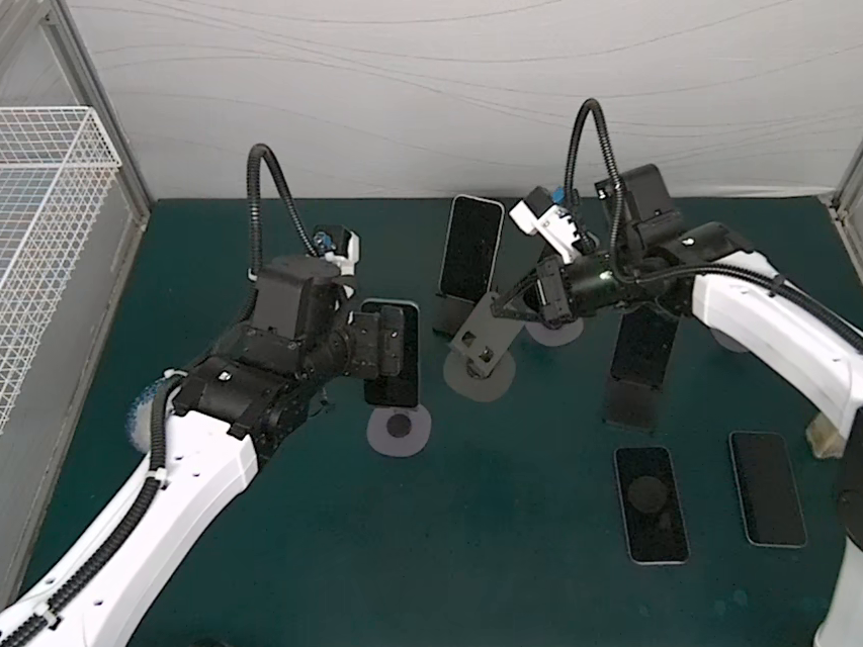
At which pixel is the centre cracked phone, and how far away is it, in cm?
(653, 517), 90.1 cm
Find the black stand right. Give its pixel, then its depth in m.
(621, 407), 1.011 m
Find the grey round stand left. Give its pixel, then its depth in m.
(397, 430), 0.976 m
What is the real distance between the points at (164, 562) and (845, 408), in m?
0.47
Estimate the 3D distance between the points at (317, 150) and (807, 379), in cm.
76.9
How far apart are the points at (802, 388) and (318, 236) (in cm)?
43.0
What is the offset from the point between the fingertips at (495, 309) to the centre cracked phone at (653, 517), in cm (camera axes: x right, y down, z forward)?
19.5, 25.7, 7.3
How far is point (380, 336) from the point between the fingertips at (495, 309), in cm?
15.5
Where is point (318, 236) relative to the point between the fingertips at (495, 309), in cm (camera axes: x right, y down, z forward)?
-16.9, -7.6, -14.6
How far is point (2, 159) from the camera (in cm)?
82.3
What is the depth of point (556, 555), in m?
0.86
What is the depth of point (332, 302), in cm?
61.8
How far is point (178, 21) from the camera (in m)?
1.01
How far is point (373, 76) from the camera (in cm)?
110.1
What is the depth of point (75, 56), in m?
1.02
